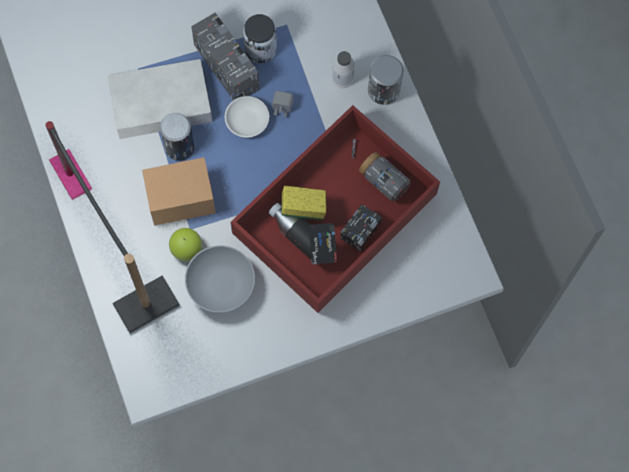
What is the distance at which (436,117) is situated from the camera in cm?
369.1

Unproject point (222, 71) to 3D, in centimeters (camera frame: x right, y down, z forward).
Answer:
(-20.2, -36.1, 301.5)

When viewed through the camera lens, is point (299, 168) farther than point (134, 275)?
Yes

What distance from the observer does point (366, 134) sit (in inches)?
120.31

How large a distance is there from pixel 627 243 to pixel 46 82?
1.80 meters

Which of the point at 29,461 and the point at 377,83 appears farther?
the point at 29,461

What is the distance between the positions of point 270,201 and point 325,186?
0.13m

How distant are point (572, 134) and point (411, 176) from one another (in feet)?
4.01

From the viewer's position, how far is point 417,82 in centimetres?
375.9

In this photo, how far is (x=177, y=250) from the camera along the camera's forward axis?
2914mm

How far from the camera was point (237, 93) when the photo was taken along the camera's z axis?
3.04m

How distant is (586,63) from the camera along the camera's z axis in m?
4.18

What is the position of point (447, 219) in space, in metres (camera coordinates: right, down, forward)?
(0.292, -0.035, 3.004)

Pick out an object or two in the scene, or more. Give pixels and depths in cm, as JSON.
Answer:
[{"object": "bowl", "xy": [247, 116], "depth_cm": 307.2}, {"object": "jar", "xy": [384, 176], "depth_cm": 296.8}]

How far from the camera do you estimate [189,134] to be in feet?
9.66

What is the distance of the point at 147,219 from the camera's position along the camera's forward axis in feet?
9.83

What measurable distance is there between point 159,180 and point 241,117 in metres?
0.27

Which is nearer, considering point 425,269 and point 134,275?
point 134,275
